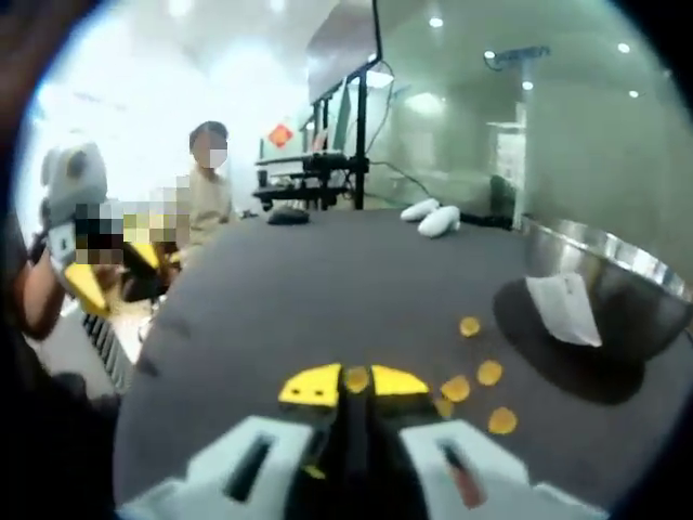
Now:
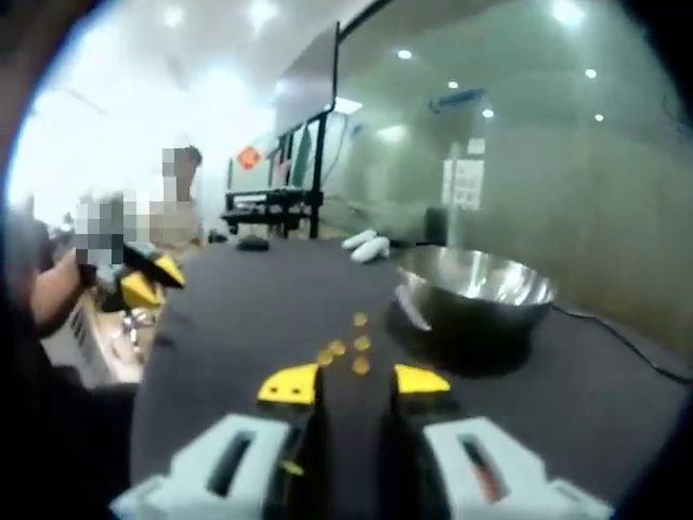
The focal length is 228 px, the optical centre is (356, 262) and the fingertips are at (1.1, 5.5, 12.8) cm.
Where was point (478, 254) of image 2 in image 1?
[602, 232]
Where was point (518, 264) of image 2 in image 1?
[641, 251]
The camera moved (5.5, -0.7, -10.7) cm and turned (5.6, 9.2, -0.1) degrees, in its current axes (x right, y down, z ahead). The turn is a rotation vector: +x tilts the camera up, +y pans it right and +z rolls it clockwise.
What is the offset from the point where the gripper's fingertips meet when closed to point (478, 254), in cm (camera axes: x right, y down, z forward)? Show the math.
Match in image 1: (602, 232)
Lens distortion: too large to triangulate
Estimated depth ≈ 30.4 cm
Right of the camera ≈ 18.0 cm
Down from the camera ≈ -1.2 cm
Offset = (right, down, depth) - fingertips = (18.0, -1.2, 30.4) - (1.1, 5.5, 12.8) = (16.9, -6.7, 17.6) cm
Between the fingers? no
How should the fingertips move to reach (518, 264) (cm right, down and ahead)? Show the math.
Match in image 1: (641, 251)
Lens distortion: too large to triangulate
Estimated depth ≈ 25.9 cm
Right of the camera ≈ 22.4 cm
Down from the camera ≈ 0.4 cm
Offset = (right, down, depth) - fingertips = (22.4, 0.4, 25.9) - (1.1, 5.5, 12.8) = (21.3, -5.1, 13.1) cm
Between the fingers? no
